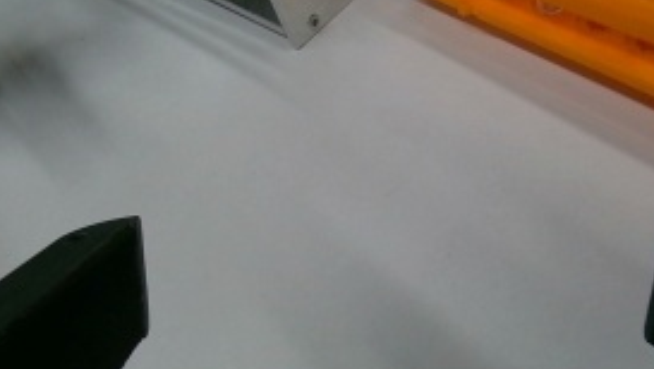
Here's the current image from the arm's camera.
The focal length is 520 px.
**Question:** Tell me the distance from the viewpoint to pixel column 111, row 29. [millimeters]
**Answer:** Around 374 millimetres

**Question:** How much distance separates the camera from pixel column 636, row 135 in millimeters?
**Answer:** Around 198 millimetres

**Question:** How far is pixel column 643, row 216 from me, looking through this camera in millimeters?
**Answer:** Around 179 millimetres

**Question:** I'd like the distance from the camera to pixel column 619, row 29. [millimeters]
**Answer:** Around 181 millimetres

